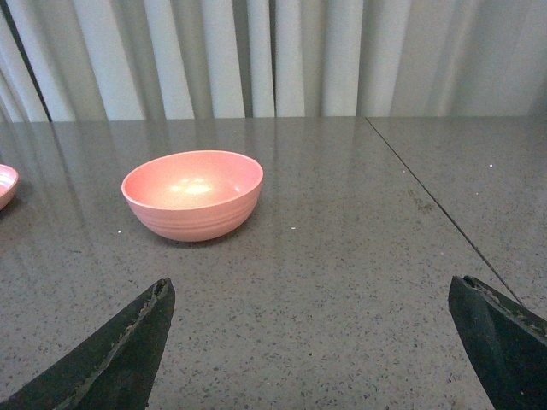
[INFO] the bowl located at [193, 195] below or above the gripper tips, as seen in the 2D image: Above.
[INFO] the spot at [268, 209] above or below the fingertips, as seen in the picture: Above.
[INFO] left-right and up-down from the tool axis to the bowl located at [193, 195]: Left: 10.1 cm, then down: 11.2 cm.
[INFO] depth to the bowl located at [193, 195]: 39.1 cm.
